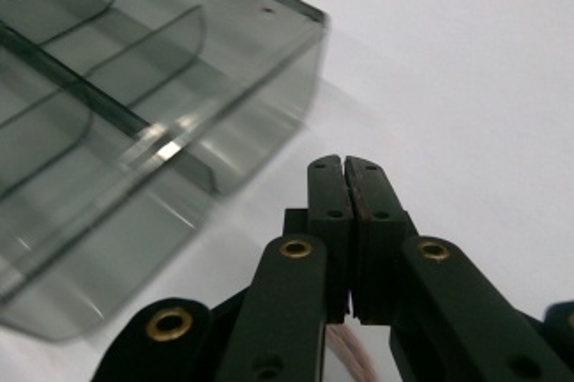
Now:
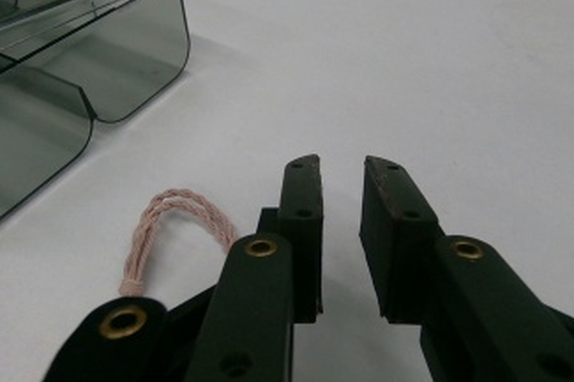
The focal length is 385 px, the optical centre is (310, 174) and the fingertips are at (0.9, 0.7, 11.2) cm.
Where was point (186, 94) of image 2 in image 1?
[302, 155]
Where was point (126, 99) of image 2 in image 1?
[245, 165]
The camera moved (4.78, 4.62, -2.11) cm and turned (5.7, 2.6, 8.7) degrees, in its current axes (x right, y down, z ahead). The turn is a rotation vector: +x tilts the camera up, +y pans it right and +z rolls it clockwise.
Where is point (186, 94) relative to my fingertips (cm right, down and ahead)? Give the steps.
Match in image 1: (302, 155)
Lens distortion: small
Corrected for the turn = (302, 155) rotated by (-5.7, -2.6, -8.7) degrees = (285, 196)
Parallax in y = 196 − 94 = 102 px
Pixels from centre = 196 − 174 = 22 px
Depth = (focal length × move down − pixels from centre × move ahead) / parallax = (385 × 4.62 − 22 × (-2.11)) / 102 = (1778.7 − (-46.42)) / 102 = 1825.12 / 102 = 17.9 cm
Right of the camera = (x − centre x) × depth / focal length = (186 − 310) × 17.9 / 385 = -5.8 cm
Down from the camera = (y − centre y) × depth / focal length = (94 − 174) × 17.9 / 385 = -3.7 cm
From the fingertips = (right, down, depth) − fingertips = (-5.8, -3.7, 17.9) − (0.9, 0.7, 11.2) = (-6.7, -4.4, 6.7) cm
Would the fingertips close on that exact spot? no
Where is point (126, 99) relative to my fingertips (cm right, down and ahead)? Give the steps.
Match in image 1: (245, 165)
Lens distortion: small
Corrected for the turn = (245, 165) rotated by (-5.7, -2.6, -8.7) degrees = (229, 215)
Parallax in y = 215 − 99 = 116 px
Pixels from centre = 215 − 174 = 41 px
Depth = (focal length × move down − pixels from centre × move ahead) / parallax = (385 × 4.62 − 41 × (-2.11)) / 116 = (1778.7 − (-86.51)) / 116 = 1865.21 / 116 = 16.1 cm
Right of the camera = (x − centre x) × depth / focal length = (126 − 310) × 16.1 / 385 = -7.7 cm
Down from the camera = (y − centre y) × depth / focal length = (99 − 174) × 16.1 / 385 = -3.1 cm
From the fingertips = (right, down, depth) − fingertips = (-7.7, -3.1, 16.1) − (0.9, 0.7, 11.2) = (-8.6, -3.8, 4.9) cm
Would the fingertips close on that exact spot? no
